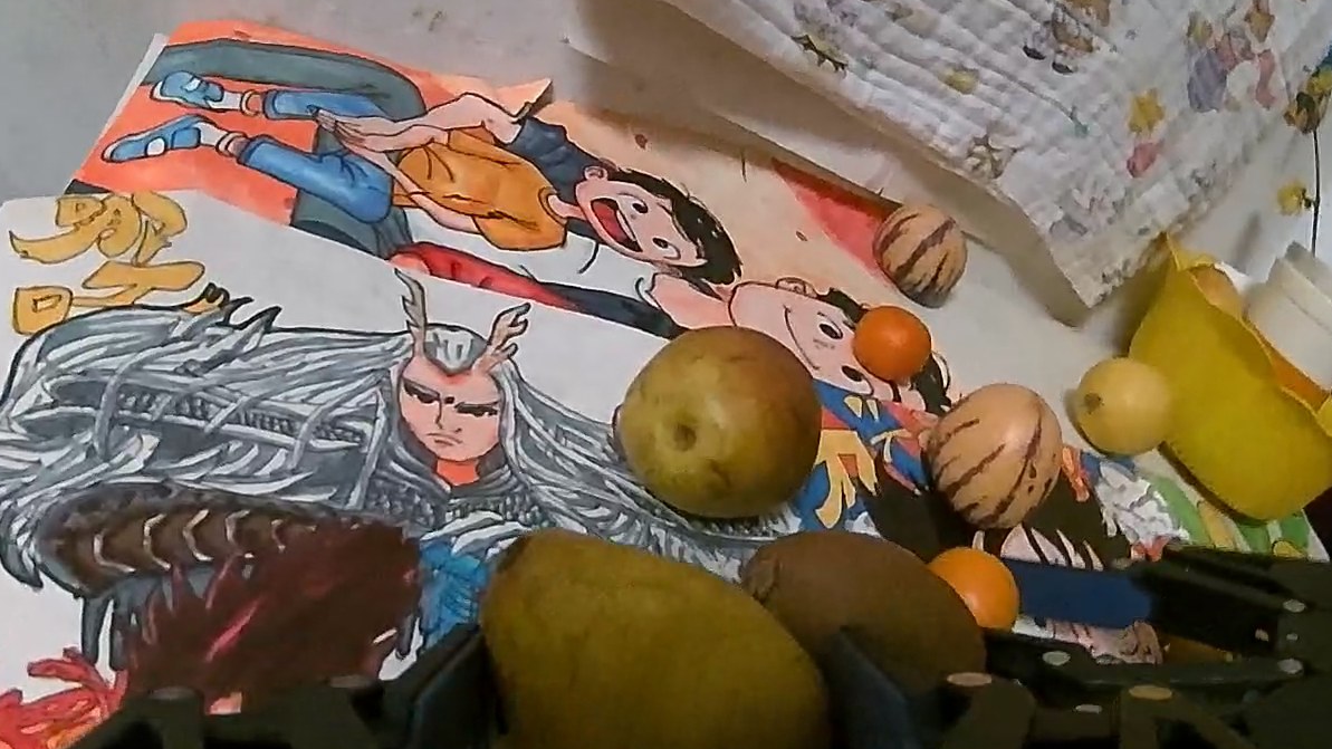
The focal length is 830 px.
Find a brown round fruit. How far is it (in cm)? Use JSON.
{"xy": [717, 428], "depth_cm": 20.1}
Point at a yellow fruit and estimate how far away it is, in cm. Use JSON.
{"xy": [1127, 397], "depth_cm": 39.1}
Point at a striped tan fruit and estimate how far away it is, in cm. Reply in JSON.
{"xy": [996, 442], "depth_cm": 27.7}
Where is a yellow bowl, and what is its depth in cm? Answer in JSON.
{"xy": [1263, 448], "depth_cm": 40.4}
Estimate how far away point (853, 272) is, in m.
0.421
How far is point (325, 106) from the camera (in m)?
0.289
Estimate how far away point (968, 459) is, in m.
0.284
